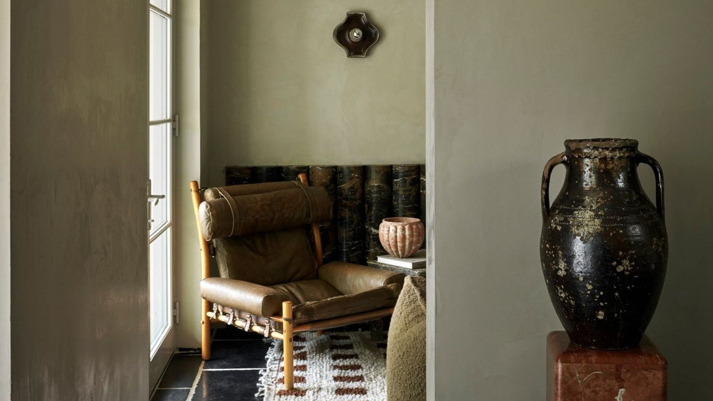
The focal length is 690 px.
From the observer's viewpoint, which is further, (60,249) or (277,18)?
(277,18)

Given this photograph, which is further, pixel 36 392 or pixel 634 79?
pixel 634 79

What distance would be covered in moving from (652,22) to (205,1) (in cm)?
300

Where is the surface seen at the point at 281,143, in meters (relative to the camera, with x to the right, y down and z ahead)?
(-0.49, -0.37, 4.51)

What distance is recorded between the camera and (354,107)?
4531 mm

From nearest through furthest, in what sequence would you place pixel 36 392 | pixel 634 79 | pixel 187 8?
pixel 36 392 → pixel 634 79 → pixel 187 8

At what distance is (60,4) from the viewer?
158 centimetres

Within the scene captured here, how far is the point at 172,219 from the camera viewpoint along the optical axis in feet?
12.5

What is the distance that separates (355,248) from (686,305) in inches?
110

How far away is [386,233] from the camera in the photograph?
156 inches

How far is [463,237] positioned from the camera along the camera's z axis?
1810mm

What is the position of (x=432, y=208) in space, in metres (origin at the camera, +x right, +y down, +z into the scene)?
(0.20, 0.02, 1.82)

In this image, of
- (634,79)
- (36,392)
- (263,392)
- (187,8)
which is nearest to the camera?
(36,392)

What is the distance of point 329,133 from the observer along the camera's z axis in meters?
4.53

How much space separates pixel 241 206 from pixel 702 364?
250cm

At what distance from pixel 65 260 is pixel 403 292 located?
1107mm

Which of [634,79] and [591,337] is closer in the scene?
[591,337]

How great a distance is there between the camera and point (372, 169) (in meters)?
4.44

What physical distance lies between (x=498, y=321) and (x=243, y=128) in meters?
2.97

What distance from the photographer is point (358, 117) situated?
454 centimetres

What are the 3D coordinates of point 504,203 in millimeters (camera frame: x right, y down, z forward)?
(384, 8, 1807)

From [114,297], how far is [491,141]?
1.20 meters

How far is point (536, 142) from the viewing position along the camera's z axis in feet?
5.90
